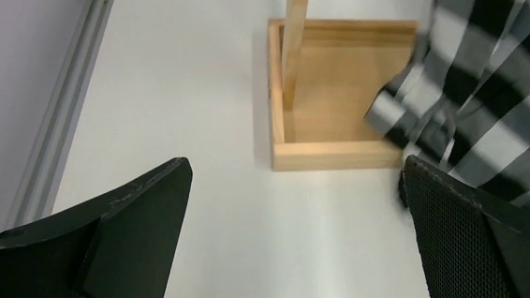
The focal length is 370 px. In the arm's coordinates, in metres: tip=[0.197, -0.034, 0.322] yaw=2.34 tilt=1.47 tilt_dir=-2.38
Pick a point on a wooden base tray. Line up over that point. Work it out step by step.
Wooden base tray: pixel (347, 81)
Going straight down, the gripper lands at: (274, 293)
Error right in the image ~ 0.105 m
Error up in the image ~ 0.305 m
Image right, in the arm's axes = (cos(yaw), sin(yaw)) = (cos(2.34), sin(2.34)) = (-0.696, 0.718)
Image up, in the arm's axes = (-sin(yaw), cos(yaw)) = (-0.718, -0.696)
Move = error right * image right + error up * image up = 0.105 * (-0.696, 0.718) + 0.305 * (-0.718, -0.696) = (-0.292, -0.137) m
Goal = tip + move = (0.197, -0.034) + (-0.292, -0.137) = (-0.095, -0.171) m
Distance to move = sqrt((-0.292)**2 + (-0.137)**2) = 0.323 m
Already lined up (within 0.02 m)? 0.323 >= 0.02, so no
